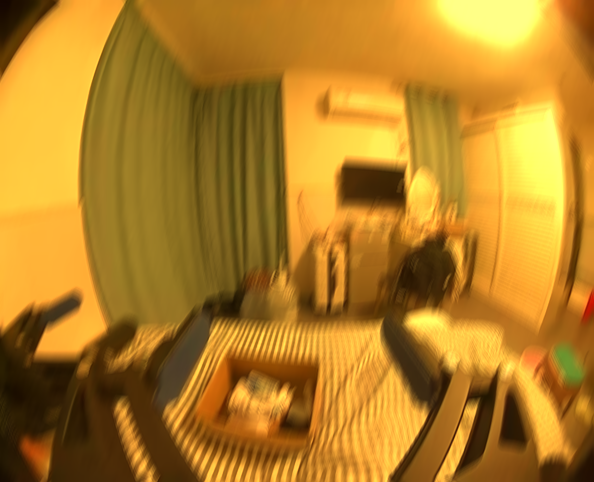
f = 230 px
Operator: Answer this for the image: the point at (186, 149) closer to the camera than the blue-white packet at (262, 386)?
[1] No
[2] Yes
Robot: 1
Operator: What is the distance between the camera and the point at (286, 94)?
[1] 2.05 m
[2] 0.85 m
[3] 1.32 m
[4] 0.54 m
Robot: 1
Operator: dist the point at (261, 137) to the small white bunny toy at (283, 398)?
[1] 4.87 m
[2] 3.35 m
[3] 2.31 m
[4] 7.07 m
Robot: 3
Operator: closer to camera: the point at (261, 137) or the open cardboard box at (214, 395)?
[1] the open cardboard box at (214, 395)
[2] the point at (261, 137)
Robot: 1
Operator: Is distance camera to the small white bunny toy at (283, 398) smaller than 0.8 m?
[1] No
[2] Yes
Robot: 2
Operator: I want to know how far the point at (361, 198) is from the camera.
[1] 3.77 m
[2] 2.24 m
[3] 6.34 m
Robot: 2
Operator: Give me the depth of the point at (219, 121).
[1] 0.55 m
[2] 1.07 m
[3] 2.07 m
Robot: 3
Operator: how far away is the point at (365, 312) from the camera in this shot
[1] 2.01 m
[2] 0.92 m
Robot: 1
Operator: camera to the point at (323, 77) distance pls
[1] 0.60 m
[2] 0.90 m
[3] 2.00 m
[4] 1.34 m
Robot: 3
